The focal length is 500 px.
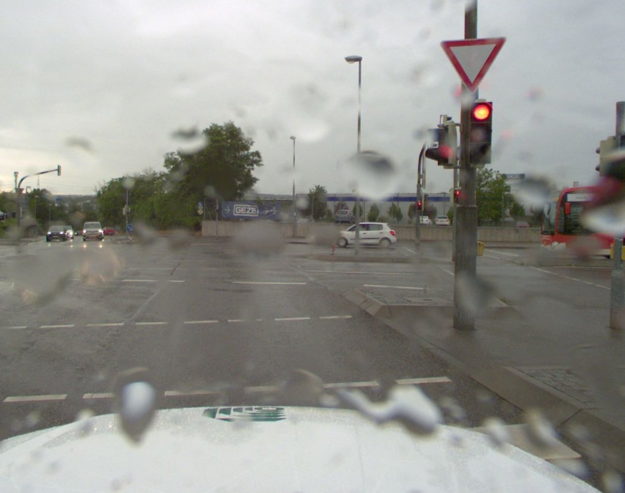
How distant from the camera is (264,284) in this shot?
11.8 meters

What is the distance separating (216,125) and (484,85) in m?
44.3

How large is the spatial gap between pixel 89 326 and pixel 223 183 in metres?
42.3

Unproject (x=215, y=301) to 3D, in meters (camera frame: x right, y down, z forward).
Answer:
(-1.83, 1.00, 9.12)

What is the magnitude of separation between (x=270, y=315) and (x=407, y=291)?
3245 millimetres

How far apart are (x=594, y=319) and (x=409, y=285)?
8087 millimetres

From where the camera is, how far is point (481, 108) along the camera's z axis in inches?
276

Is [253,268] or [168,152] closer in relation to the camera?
[253,268]

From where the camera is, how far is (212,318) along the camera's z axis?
759 cm

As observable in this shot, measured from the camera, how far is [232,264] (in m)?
17.0

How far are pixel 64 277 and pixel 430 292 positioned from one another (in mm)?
9898

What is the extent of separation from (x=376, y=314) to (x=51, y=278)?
947cm

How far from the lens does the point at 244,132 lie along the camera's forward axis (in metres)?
49.0

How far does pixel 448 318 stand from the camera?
804 cm

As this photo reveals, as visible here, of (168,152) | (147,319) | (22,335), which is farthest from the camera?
(168,152)

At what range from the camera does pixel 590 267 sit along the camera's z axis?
394cm

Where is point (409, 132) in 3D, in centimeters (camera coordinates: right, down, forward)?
(135, -163, 744)

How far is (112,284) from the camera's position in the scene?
11505mm

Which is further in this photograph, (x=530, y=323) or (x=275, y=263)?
(x=275, y=263)

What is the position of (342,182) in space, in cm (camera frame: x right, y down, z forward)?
(111, -261, 2089)

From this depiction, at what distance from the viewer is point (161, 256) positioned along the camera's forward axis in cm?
2111

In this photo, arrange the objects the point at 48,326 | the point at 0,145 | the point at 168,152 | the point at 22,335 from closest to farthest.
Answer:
the point at 22,335
the point at 48,326
the point at 0,145
the point at 168,152

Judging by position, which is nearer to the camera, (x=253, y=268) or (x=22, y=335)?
(x=22, y=335)
